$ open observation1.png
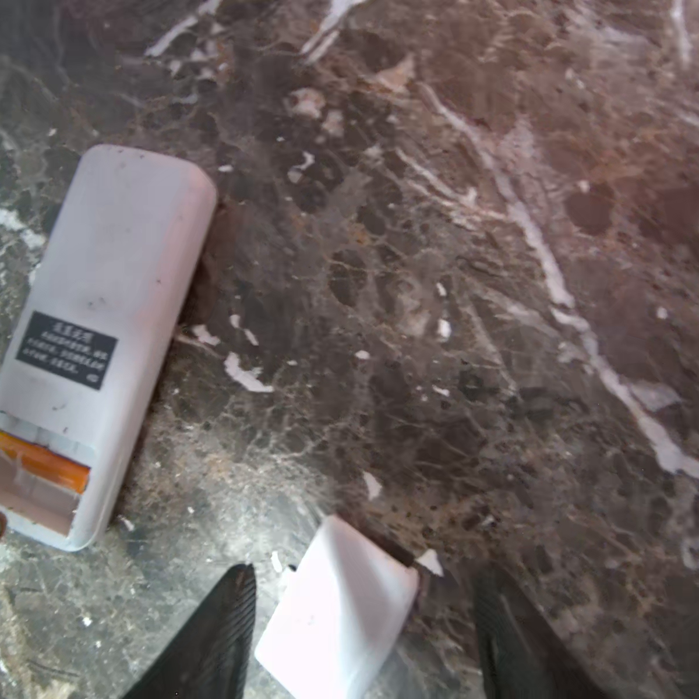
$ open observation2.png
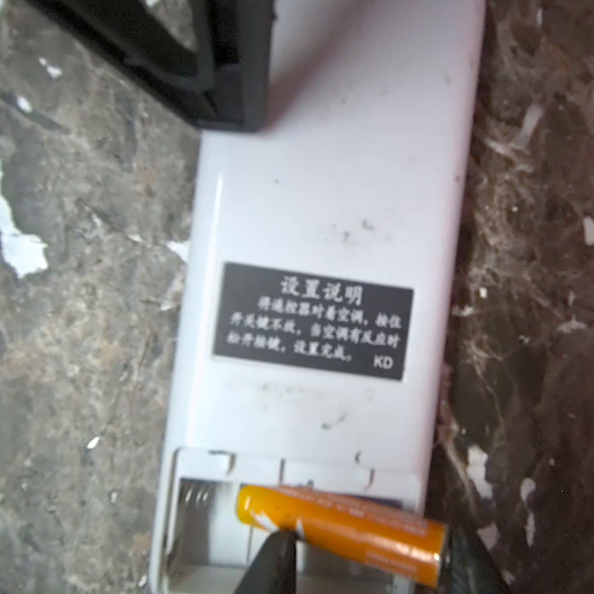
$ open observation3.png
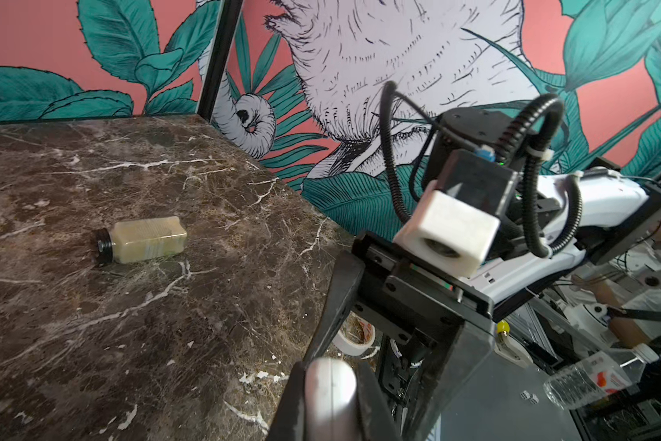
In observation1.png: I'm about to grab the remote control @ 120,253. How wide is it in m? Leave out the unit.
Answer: 0.055
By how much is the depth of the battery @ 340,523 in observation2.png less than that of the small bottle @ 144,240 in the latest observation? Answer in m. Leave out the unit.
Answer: 0.264
